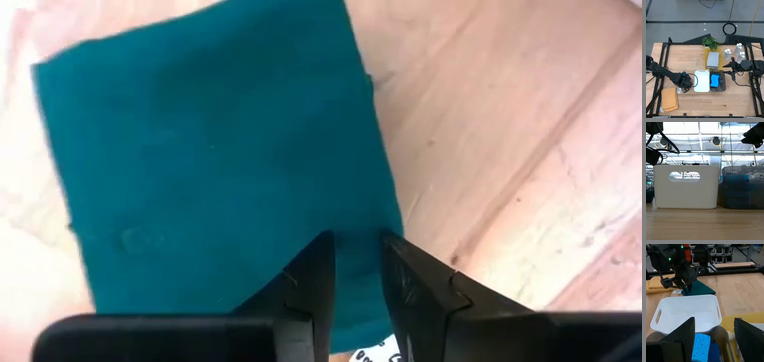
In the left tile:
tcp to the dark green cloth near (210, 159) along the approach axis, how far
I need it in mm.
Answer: 25 mm
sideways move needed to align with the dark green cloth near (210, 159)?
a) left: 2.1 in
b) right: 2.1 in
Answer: a
